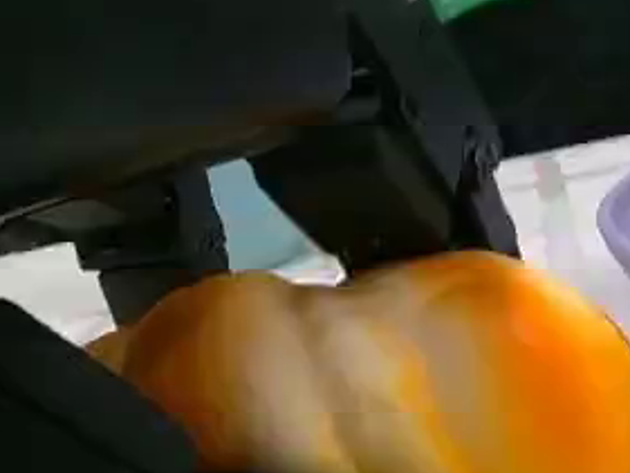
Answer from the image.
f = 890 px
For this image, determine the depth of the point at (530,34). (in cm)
76.8
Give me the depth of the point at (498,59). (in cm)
78.1
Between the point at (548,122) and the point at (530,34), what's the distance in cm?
7.5
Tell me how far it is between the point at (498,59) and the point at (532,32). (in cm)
3.6
